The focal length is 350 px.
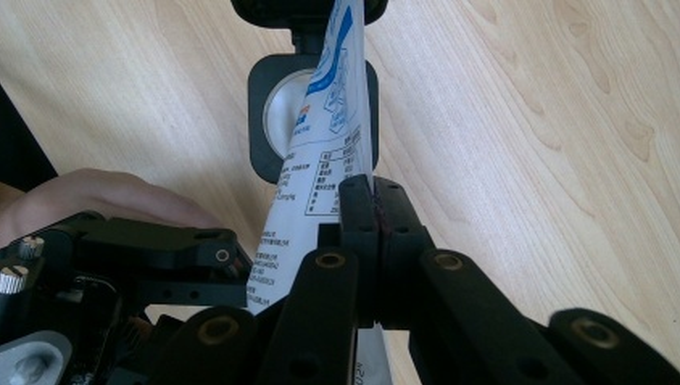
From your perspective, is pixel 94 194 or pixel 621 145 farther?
pixel 621 145

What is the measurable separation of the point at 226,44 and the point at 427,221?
8.38 inches

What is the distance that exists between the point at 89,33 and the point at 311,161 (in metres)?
0.25

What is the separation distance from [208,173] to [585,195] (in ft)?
1.02

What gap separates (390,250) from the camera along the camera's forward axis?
0.08m

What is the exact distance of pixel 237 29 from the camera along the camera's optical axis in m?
0.27

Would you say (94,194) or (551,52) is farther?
(551,52)

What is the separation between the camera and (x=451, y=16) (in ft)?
0.91

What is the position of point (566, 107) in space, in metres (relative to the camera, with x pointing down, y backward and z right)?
(-0.070, -0.285, 0.185)

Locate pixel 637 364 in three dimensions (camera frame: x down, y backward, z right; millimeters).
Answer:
(25, -51, 43)

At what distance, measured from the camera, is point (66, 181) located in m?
0.16

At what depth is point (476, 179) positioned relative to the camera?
0.29m

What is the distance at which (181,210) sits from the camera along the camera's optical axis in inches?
6.90

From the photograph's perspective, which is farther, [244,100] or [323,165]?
[244,100]

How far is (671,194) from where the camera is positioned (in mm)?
294

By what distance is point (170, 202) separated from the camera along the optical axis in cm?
17.6

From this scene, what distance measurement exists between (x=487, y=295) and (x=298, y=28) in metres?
0.17

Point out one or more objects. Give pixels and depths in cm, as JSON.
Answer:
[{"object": "white disc", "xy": [276, 121], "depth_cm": 19.9}]
